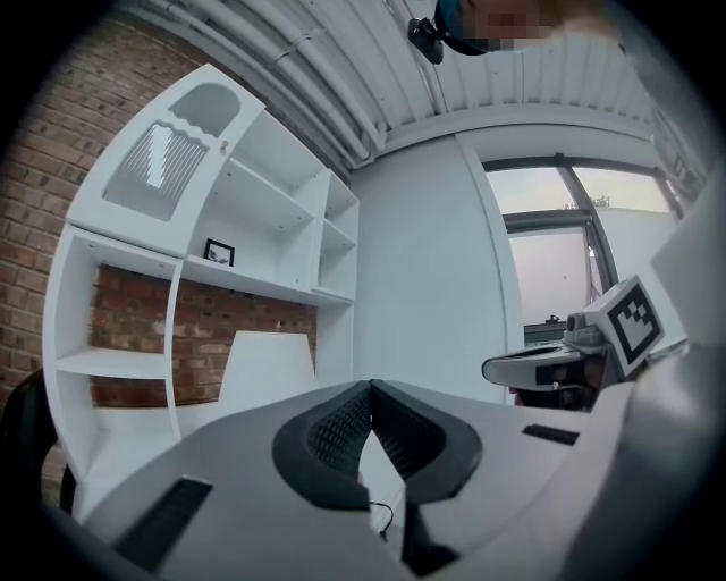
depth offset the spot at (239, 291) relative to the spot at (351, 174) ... -90.8 cm
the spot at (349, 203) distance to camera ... 97.2 cm
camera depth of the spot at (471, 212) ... 93.2 cm
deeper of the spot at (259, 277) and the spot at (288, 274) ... the spot at (288, 274)
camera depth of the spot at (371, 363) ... 107.6 cm
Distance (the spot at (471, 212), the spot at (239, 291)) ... 133.9 cm
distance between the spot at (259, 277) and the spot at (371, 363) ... 88.8 cm
